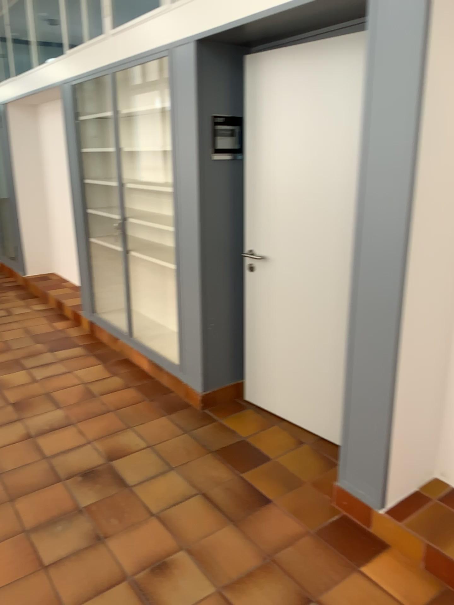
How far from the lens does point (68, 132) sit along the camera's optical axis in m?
4.26

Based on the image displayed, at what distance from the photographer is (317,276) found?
2.67 meters

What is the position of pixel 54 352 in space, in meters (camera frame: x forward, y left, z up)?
(4.16, 1.43, -0.47)

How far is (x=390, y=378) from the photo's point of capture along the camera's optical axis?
2.01 m

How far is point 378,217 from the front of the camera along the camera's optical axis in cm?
186

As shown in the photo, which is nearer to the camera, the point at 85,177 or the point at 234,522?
the point at 234,522

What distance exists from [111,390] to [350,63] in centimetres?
249

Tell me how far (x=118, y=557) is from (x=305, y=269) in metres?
1.63

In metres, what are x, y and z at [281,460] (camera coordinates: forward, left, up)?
(2.66, -0.29, -0.88)

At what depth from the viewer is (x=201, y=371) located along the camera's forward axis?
10.6ft

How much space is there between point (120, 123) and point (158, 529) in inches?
125

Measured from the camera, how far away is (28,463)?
2.65 meters

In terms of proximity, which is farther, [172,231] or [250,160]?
[172,231]

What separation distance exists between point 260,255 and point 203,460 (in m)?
1.20

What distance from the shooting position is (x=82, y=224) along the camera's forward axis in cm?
453

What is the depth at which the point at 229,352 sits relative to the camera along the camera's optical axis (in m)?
3.29

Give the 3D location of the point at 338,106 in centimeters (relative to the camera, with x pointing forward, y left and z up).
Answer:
(237, -53, 90)

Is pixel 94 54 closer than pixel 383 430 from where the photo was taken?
No

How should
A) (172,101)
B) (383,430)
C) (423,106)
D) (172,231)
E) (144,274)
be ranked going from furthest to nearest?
(144,274)
(172,231)
(172,101)
(383,430)
(423,106)

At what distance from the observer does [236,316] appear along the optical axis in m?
3.26

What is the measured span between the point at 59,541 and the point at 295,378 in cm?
148

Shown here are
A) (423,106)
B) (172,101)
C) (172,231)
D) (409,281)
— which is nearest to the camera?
(423,106)

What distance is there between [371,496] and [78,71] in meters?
3.37
